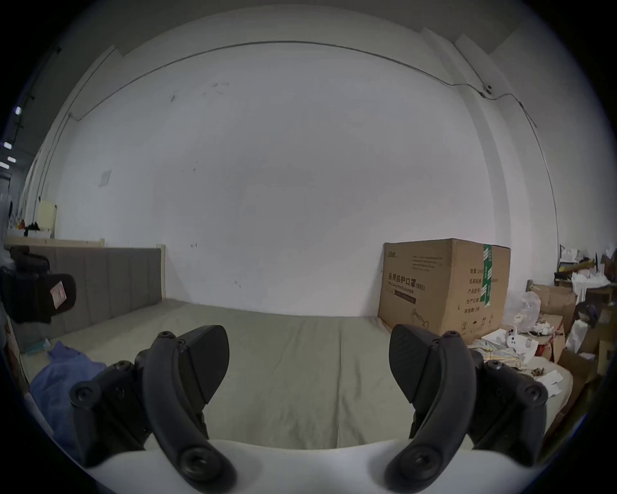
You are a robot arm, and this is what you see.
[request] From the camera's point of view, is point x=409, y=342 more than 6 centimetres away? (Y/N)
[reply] Y.
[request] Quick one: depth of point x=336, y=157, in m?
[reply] The camera sees point x=336, y=157 at a depth of 1.114 metres.
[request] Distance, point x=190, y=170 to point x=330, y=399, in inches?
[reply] Measured point to point, point x=190, y=170 and point x=330, y=399 are 58.8 inches apart.
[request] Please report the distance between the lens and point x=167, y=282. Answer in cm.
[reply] The z-distance from the camera to point x=167, y=282 is 104.1 centimetres.
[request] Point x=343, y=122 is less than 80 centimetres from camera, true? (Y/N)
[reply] N.
